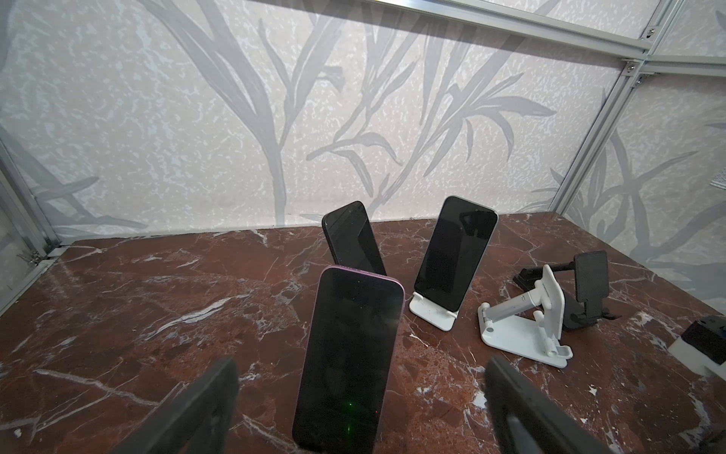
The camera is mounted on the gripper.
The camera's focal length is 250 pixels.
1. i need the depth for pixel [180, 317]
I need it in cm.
33.6 centimeters.
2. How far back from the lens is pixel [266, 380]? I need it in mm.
286 millimeters.
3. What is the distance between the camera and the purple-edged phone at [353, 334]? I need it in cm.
20.6 centimeters.
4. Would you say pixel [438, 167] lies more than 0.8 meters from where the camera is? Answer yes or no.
No.
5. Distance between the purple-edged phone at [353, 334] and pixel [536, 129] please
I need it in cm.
69.7 centimeters.
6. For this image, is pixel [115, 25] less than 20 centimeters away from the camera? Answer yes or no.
No.
